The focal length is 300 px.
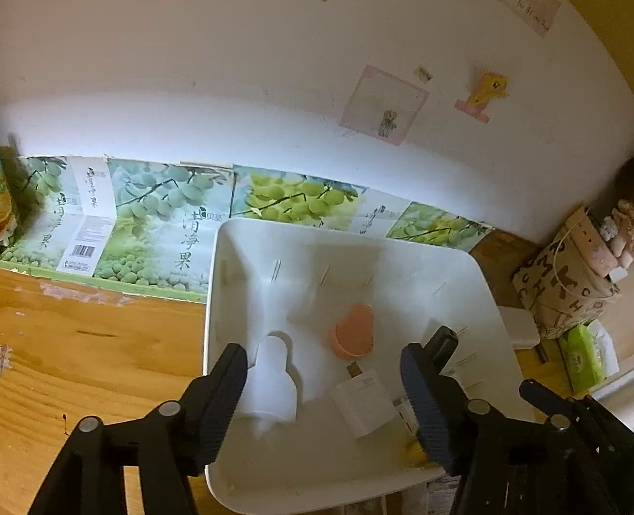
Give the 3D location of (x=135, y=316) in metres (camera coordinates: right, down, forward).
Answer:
(-0.187, 0.059, 0.259)

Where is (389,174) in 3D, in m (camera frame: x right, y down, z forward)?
(0.082, -0.094, 0.320)

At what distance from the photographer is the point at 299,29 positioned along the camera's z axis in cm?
19.5

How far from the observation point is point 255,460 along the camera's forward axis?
208 mm

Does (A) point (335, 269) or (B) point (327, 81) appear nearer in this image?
(B) point (327, 81)

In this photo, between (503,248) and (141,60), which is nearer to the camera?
(141,60)

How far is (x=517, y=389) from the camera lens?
0.242 meters

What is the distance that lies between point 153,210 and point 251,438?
0.281m

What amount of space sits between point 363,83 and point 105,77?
0.250 meters

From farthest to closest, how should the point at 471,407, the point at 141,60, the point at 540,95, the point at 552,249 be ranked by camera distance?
the point at 552,249 → the point at 540,95 → the point at 141,60 → the point at 471,407

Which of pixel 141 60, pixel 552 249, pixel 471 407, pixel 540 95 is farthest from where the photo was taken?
pixel 552 249

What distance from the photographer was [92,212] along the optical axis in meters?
0.308

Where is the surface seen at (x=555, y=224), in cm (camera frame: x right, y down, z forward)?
(41.9, -6.5, 39.6)

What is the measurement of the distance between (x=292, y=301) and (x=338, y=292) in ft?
0.194

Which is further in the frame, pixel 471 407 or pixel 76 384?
pixel 76 384

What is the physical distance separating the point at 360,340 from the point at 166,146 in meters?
0.289

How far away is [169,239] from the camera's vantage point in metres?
0.328

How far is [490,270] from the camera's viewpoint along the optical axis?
476 millimetres

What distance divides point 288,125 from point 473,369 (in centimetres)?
34.8

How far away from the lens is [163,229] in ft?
1.096

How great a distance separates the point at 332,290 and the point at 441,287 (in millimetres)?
158

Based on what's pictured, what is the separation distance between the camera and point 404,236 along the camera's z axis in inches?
15.80

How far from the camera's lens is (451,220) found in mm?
374
